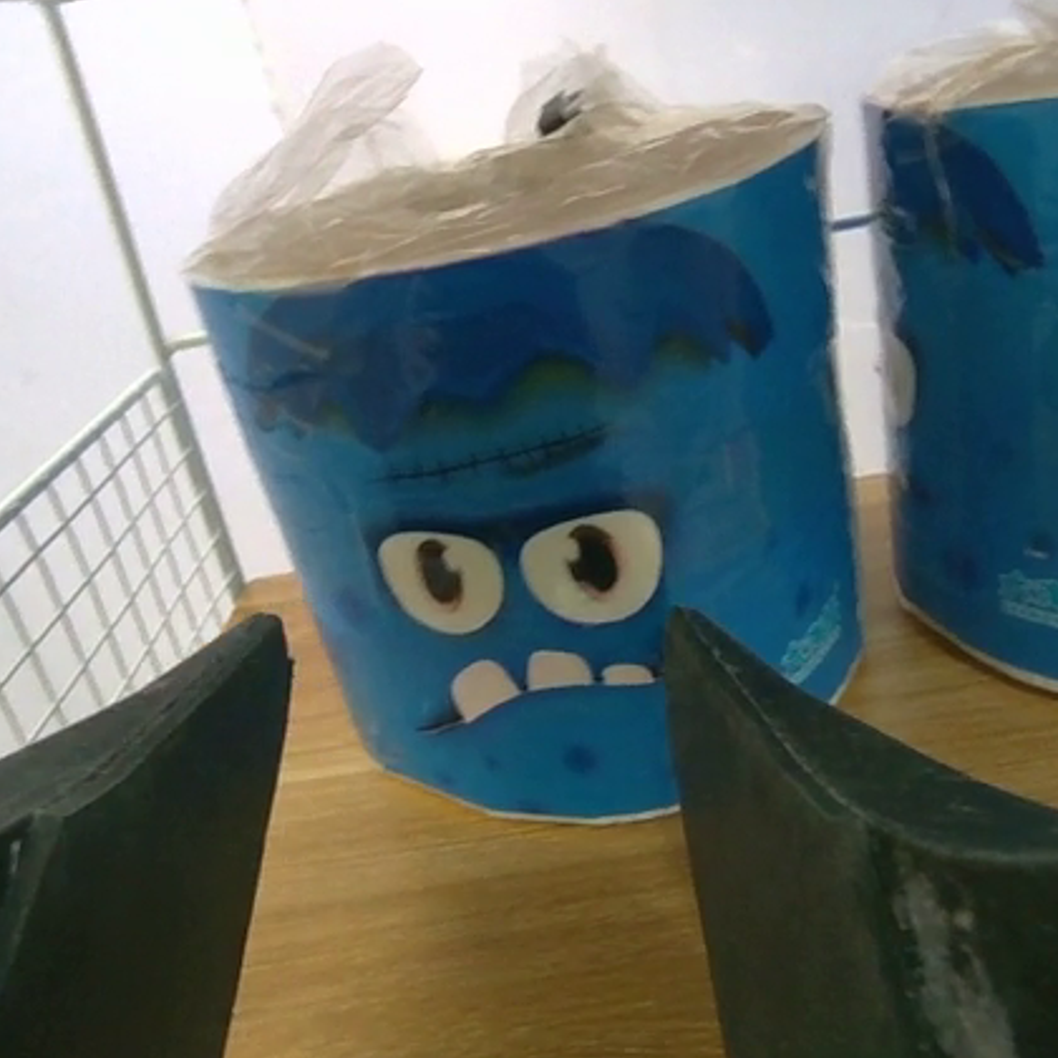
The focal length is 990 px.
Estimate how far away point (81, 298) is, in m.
0.463
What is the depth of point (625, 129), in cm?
14.4
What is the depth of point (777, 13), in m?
0.381
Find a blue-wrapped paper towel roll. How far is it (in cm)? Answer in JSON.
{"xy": [530, 376], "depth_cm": 13.0}
